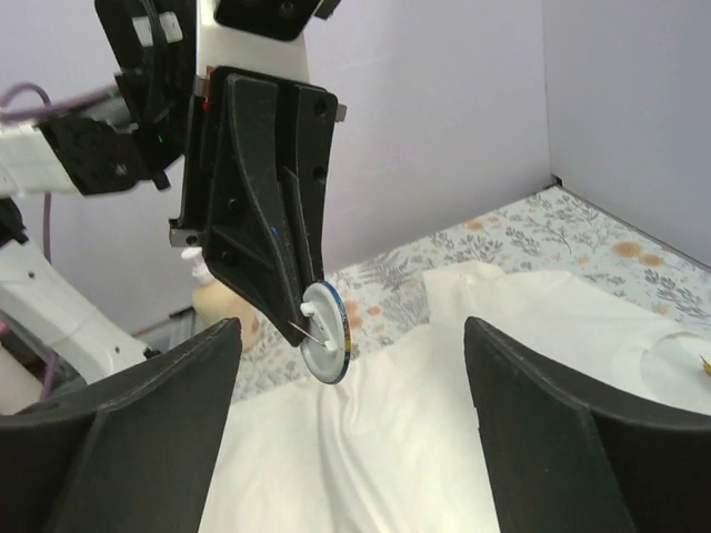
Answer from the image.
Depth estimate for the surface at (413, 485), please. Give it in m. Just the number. 0.462
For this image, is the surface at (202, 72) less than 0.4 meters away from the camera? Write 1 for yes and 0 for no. 1
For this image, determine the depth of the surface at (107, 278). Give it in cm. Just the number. 80.1
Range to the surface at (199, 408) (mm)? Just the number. 109
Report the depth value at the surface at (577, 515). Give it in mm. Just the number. 74
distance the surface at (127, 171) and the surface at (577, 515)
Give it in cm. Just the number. 32.2
